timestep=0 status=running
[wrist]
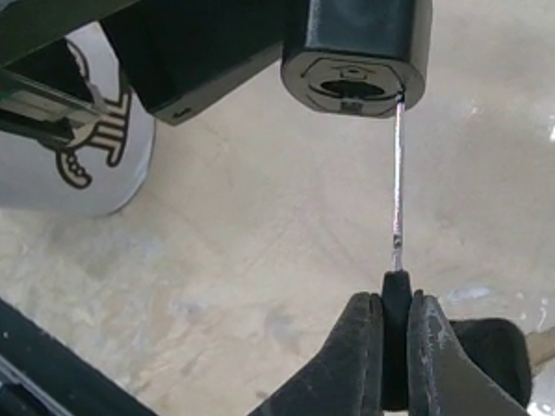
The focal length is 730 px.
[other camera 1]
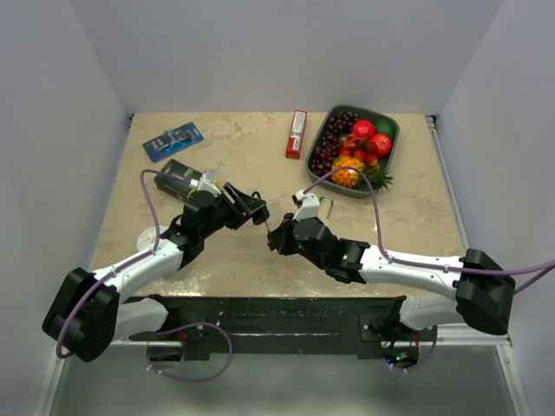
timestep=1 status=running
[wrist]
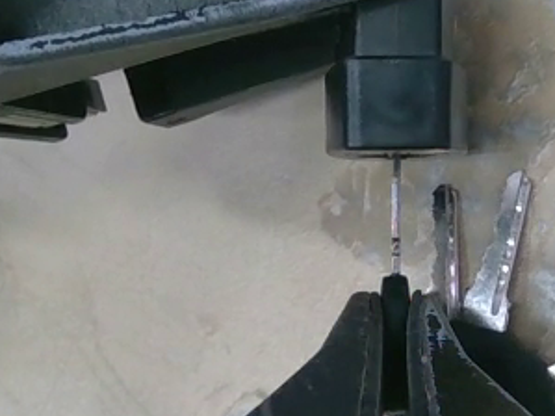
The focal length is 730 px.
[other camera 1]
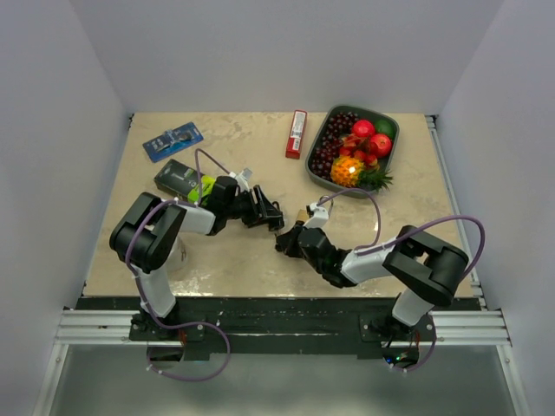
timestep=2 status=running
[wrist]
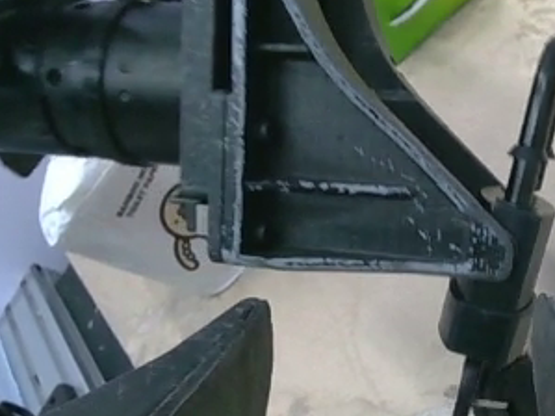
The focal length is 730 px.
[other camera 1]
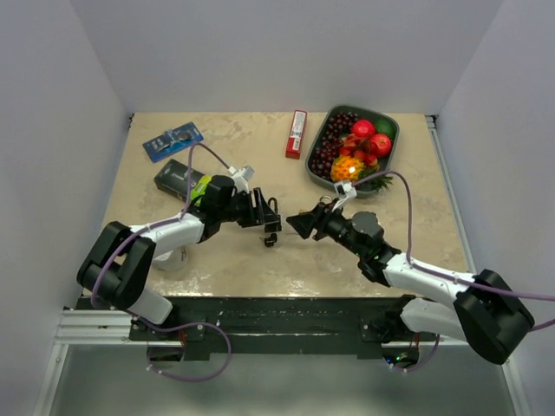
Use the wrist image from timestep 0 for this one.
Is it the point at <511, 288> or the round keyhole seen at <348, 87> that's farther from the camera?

The point at <511, 288>.

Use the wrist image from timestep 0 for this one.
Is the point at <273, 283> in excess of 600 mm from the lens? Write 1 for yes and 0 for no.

0

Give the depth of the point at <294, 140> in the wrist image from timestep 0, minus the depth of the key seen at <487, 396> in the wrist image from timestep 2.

112 mm.

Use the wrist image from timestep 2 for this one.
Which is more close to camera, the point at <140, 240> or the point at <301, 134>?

The point at <301, 134>.

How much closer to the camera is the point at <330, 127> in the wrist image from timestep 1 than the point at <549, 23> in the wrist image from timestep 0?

138 mm.

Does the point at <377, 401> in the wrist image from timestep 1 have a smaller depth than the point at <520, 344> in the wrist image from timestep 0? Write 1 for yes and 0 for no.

1

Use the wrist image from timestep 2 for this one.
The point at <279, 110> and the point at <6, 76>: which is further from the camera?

The point at <6, 76>.

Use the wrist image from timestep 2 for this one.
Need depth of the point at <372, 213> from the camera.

211 mm.

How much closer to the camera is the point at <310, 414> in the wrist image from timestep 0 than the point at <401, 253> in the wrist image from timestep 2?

125 mm.

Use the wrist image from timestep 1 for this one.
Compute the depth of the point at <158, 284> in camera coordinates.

254 mm.

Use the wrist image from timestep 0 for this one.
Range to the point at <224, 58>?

187 mm.

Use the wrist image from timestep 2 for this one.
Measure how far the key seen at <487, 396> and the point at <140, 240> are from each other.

272 mm.

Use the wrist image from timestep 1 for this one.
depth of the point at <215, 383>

228 mm.

